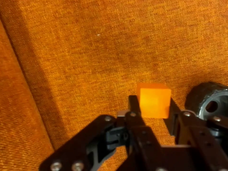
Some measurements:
**Tell me the distance between the orange couch at (98, 54) and the orange cube at (155, 103). Report lengths in cm.**
It's about 9.5 centimeters.

**So how far is the black hollow cylinder at (219, 102) from the surface at (86, 140) in cm?**
17.9 centimeters

**What depth does the camera see the orange cube at (155, 103) at in cm?**
The camera is 14.6 centimeters from the orange cube at (155, 103).

**From where this photo was taken, how far away is the surface at (12, 149) in cm?**
I'd say 15.2 centimeters.

**Can you estimate how far the surface at (144, 161) is from the surface at (12, 149) in cm?**
Best guess: 12.9 centimeters.

**Quick one: the orange couch at (98, 54) or the surface at (144, 161), which is farther out from the camera?**
the orange couch at (98, 54)

**Determine whether the surface at (86, 140) is positioned farther from the camera than the black hollow cylinder at (219, 102). Write 1 for yes and 0 for no.**
0

**Would the surface at (125, 73) be more than 40 centimeters from the camera in this shot? Write 1 for yes and 0 for no.**
0

